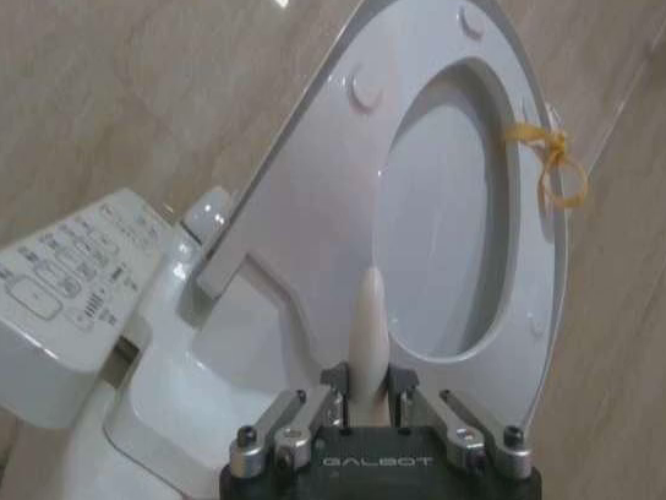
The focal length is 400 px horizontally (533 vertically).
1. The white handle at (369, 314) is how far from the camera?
Depth: 193 mm.
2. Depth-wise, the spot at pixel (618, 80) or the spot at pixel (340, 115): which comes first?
Looks like the spot at pixel (340, 115).
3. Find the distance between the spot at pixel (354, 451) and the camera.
The spot at pixel (354, 451) sits about 126 mm away.
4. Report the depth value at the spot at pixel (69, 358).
Roughly 193 mm from the viewpoint.
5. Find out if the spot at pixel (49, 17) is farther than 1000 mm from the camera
No
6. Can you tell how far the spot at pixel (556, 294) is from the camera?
The depth is 510 mm.
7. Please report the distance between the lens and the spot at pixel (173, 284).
The depth is 388 mm.
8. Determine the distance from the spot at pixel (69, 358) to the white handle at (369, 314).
Best guess: 143 mm.
